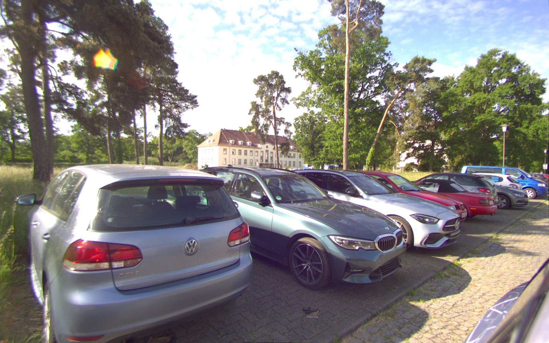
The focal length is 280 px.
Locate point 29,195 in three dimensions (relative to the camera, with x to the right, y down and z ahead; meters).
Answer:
(-3.00, 0.32, 3.52)

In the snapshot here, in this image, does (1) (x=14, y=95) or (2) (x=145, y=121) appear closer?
(2) (x=145, y=121)

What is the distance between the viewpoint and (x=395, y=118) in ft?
158

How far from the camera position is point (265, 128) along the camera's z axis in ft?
202

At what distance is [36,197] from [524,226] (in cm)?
1128

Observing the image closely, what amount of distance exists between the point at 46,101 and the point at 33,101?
59.8 inches

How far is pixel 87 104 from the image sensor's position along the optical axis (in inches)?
397

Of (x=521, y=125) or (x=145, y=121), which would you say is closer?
(x=145, y=121)

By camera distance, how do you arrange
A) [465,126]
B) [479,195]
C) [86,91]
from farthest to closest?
[465,126], [86,91], [479,195]

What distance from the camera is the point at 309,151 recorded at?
77510mm

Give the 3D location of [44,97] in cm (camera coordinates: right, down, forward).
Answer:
(-676, -205, 847)

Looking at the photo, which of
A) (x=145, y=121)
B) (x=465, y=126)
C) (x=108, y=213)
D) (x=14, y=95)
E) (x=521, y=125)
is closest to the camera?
(x=108, y=213)

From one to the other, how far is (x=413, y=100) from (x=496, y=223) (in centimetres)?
4156

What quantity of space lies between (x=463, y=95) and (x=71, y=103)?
60718mm

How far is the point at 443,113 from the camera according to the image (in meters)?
58.8

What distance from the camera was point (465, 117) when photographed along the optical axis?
184 feet

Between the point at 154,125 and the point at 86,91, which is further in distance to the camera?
the point at 154,125

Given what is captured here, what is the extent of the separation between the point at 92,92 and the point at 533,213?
1715cm

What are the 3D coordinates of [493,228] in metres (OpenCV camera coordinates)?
(5.93, 1.55, 7.54)

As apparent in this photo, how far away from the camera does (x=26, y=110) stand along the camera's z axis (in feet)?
31.4

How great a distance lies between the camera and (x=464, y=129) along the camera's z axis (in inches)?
2505

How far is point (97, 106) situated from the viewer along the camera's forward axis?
7.02 m

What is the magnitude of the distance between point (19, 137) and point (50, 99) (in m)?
89.2
